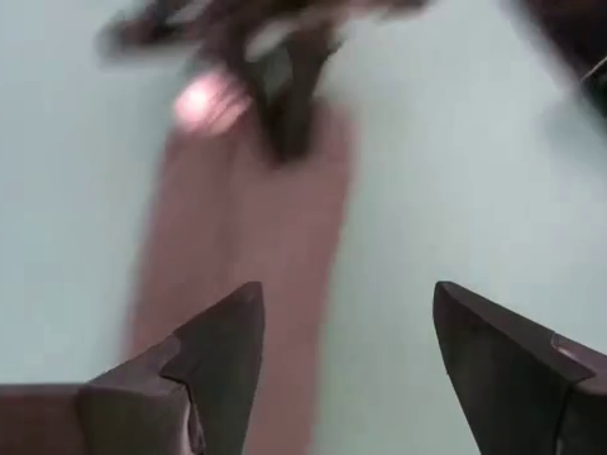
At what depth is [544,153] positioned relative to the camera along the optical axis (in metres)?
0.319

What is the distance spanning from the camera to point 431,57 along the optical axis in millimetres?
336

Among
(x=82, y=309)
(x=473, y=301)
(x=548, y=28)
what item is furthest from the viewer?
(x=548, y=28)

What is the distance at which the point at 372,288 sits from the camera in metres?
0.258

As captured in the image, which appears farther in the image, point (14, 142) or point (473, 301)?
point (14, 142)

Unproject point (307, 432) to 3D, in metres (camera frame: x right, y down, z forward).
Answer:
(0.002, 0.113, 0.224)

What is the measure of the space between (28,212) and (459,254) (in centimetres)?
27.2

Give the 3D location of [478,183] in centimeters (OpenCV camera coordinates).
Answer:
(12.9, -3.2, 29.9)

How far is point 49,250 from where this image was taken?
237mm

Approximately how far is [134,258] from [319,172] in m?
0.130

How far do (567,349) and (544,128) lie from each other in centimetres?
31.8

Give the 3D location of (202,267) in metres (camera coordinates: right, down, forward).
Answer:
(-0.061, 0.024, 0.248)

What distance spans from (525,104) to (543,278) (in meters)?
0.149

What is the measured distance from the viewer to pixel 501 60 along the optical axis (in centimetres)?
34.7

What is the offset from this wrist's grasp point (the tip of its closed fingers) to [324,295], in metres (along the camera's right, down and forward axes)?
(0.001, 0.022, 0.144)

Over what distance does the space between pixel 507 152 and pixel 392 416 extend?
214mm

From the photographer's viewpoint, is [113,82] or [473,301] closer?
[473,301]

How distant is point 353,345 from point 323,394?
3.3cm

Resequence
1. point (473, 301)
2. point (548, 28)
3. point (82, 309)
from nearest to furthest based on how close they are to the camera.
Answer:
point (473, 301), point (82, 309), point (548, 28)

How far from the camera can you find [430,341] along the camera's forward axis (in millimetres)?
252

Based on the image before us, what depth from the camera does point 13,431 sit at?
0.037 meters

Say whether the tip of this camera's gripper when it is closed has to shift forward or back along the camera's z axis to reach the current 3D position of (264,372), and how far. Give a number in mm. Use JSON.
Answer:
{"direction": "forward", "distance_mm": 123}

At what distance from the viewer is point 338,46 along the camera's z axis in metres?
0.326

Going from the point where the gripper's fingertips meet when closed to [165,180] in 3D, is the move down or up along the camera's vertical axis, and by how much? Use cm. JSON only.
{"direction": "up", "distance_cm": 5.0}

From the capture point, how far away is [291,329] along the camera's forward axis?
24.3 cm

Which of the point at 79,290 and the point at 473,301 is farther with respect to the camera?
the point at 79,290

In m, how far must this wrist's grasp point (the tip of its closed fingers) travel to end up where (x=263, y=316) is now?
0.023
